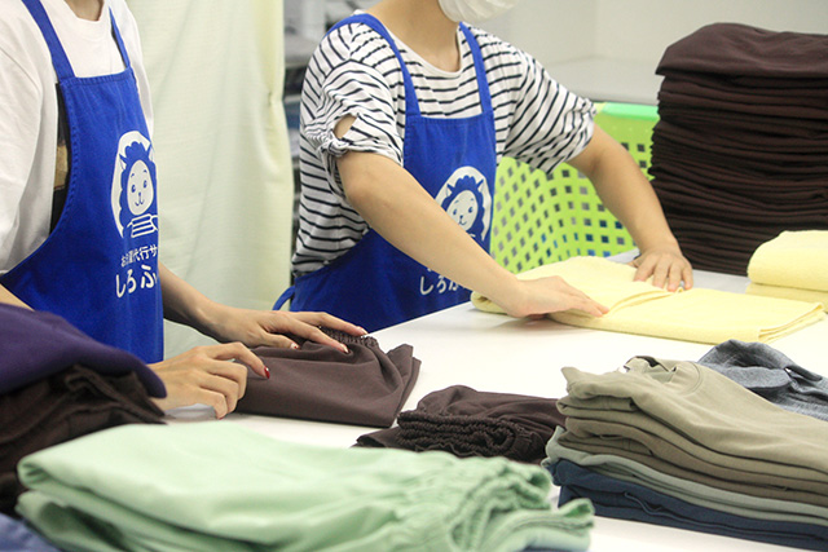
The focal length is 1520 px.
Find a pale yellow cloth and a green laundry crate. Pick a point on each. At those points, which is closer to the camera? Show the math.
Pale yellow cloth: pixel (670, 307), depth ≈ 260.5 cm
Green laundry crate: pixel (564, 202), depth ≈ 340.3 cm
Depths: 260.5 < 340.3
Answer: pale yellow cloth
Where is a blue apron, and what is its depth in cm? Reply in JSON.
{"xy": [441, 175], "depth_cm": 282.1}
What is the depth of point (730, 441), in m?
1.836
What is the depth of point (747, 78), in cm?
295.7
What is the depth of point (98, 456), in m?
1.556
